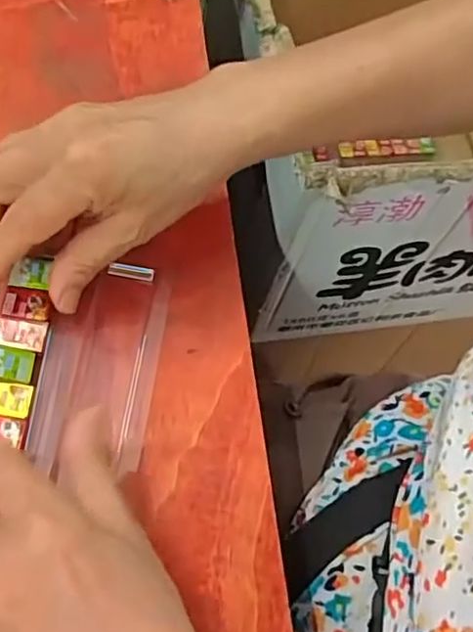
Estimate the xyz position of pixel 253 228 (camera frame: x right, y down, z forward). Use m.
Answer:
(0.012, -0.082, 0.589)

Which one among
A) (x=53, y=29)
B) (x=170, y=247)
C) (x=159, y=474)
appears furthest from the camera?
(x=53, y=29)

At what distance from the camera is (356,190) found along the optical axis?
441mm

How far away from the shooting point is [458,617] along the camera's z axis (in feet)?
0.746

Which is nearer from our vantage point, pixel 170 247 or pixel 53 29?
pixel 170 247

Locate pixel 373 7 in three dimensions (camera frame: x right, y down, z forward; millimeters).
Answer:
(144, -338, 713)

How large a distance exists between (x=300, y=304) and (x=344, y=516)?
30.1 centimetres

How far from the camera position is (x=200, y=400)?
0.305m

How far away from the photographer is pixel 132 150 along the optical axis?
0.845ft

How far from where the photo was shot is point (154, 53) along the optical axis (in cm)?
38.6

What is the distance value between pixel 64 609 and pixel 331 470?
0.211 meters

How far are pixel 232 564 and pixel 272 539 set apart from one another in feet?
0.070

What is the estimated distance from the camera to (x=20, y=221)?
0.841 feet

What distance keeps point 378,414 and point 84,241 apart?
0.683ft

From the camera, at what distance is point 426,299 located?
66.1 centimetres

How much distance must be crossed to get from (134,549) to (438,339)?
0.642 meters

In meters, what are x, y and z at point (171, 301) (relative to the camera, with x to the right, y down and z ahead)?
(-0.035, -0.007, 0.318)

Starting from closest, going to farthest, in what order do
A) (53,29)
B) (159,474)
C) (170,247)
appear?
(159,474) < (170,247) < (53,29)

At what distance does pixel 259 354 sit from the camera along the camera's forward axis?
30.39 inches

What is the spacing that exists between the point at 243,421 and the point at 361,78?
16.9 cm

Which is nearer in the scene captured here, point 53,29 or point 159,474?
point 159,474

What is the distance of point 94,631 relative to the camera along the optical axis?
0.186 meters
